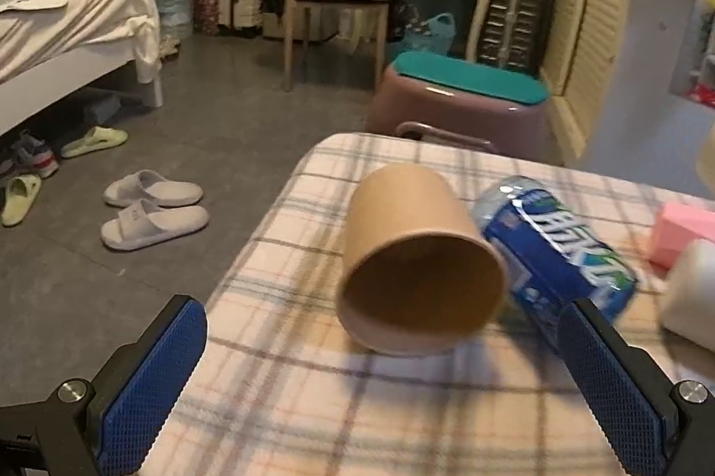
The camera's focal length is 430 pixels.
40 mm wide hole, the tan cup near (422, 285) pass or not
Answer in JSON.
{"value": false}
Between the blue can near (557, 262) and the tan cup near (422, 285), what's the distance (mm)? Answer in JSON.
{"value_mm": 87}
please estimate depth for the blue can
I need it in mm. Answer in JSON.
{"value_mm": 220}
